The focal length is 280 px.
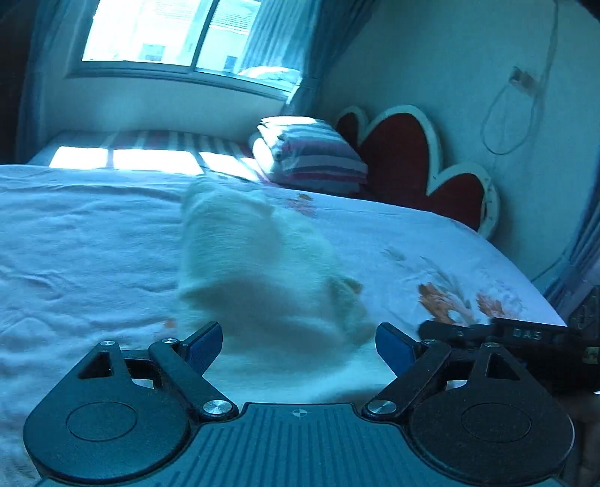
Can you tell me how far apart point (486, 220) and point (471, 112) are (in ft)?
1.90

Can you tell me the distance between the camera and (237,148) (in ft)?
5.54

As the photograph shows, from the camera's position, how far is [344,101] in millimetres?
1853

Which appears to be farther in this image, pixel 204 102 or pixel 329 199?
pixel 204 102

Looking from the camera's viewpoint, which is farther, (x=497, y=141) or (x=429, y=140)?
(x=429, y=140)

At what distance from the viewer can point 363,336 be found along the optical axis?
25.6cm

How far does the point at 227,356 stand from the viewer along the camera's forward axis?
197mm

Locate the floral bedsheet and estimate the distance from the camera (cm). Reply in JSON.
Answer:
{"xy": [75, 262], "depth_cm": 21.5}

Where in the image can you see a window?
[164, 34]

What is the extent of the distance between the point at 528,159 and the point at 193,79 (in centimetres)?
190.0

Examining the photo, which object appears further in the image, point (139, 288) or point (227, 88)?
point (227, 88)

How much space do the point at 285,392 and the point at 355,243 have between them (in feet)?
1.03

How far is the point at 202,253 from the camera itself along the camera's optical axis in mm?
242

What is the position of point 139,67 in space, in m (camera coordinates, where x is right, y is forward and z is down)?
(-1.017, 1.237, -1.213)

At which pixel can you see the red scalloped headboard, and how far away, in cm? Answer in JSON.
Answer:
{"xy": [405, 164], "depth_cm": 140.9}

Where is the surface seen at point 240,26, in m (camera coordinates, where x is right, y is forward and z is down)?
(-0.673, 2.277, -2.609)

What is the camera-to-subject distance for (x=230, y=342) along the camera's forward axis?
20.5cm

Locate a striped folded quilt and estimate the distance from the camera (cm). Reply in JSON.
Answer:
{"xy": [311, 153], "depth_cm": 132.0}

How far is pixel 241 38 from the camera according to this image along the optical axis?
93.41 inches

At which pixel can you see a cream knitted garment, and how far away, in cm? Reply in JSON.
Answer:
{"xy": [258, 277], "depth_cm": 23.8}

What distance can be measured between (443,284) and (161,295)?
43.6 centimetres

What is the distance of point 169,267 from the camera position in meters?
0.27
